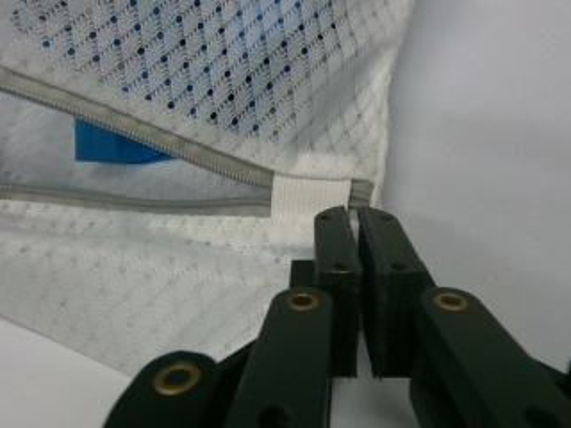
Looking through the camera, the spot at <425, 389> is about 0.07 meters away.
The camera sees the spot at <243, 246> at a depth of 0.13 meters.
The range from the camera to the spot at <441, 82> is 0.14 meters.
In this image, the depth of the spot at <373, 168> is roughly 0.11 meters.
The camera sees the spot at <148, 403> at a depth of 0.05 meters.
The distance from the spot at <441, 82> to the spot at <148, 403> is 0.14 meters.
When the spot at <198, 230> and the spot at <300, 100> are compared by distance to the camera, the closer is the spot at <300, 100>.
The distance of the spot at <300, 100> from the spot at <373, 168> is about 0.03 meters.
